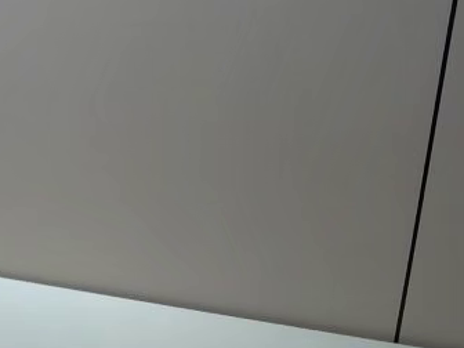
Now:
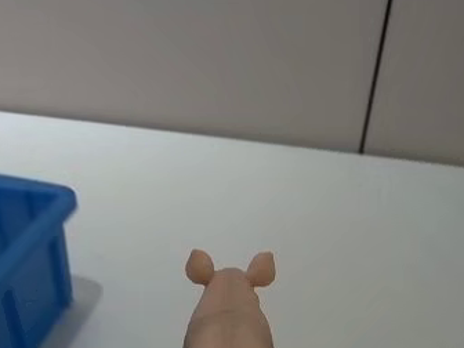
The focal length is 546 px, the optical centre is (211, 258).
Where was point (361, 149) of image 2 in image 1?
[396, 338]
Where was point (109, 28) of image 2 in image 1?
[175, 228]
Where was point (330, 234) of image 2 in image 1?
out of view
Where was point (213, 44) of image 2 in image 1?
[263, 245]
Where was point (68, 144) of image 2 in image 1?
[134, 325]
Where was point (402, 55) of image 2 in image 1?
[429, 261]
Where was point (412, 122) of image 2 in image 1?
[441, 315]
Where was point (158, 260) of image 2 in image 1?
out of view
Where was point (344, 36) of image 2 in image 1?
[377, 244]
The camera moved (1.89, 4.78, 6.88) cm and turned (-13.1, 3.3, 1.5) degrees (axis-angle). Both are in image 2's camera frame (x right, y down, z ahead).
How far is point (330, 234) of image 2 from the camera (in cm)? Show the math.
Match in image 1: out of view, so can't triangulate
Estimated depth ≈ 40.1 cm
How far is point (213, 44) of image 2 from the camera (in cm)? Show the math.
Match in image 1: (263, 245)
Lens distortion: small
Without the rotation = (263, 245) rotated by (13.1, -3.3, -1.5) degrees = (230, 116)
Disparity in y = 116 − 44 = 72 px
Pixels from centre = 116 − 258 = -142 px
Depth = (focal length × move down − pixels from centre × move ahead) / disparity = (546 × 4.78 − (-142) × 6.88) / 72 = (2609.88 − (-976.96)) / 72 = 3586.84 / 72 = 49.8 cm
